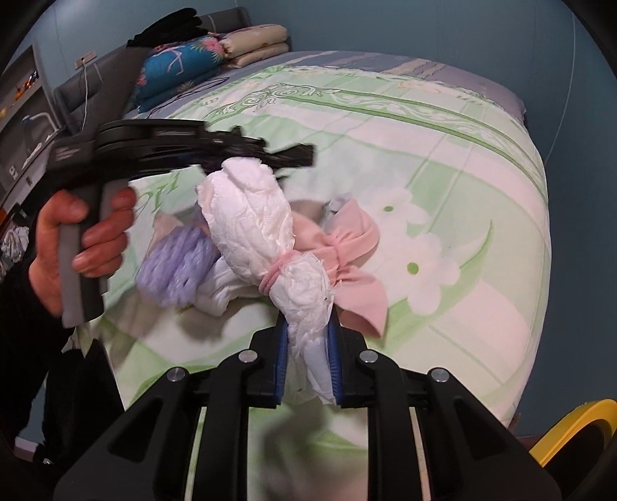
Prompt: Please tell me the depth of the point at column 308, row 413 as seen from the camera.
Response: About 11.4 centimeters.

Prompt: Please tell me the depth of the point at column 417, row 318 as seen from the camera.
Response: About 13.7 centimeters.

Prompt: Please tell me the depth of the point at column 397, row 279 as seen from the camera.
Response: About 15.8 centimeters.

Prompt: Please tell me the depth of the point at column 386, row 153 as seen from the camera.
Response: About 26.6 centimeters.

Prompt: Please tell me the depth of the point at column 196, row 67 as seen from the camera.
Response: About 101.4 centimeters.

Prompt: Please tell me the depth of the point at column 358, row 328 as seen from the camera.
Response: About 13.6 centimeters.

